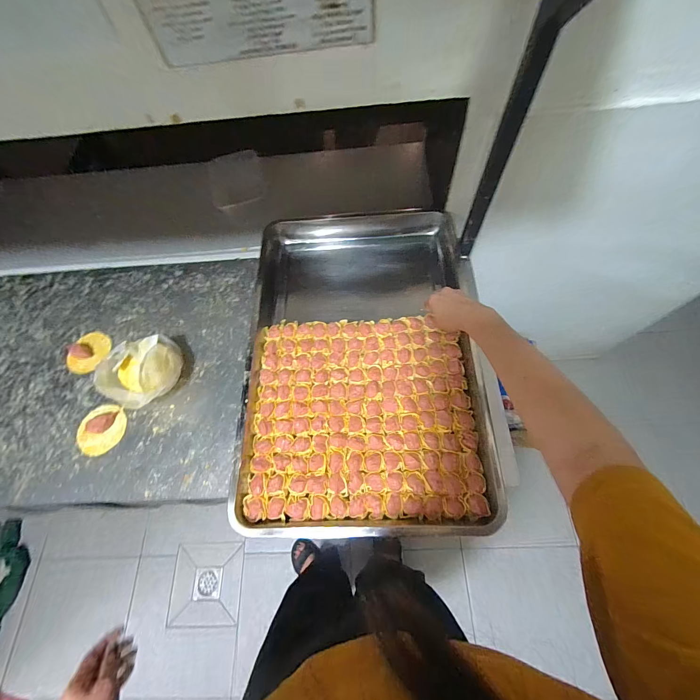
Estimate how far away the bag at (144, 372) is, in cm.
56.7
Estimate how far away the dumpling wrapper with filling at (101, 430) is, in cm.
57.8
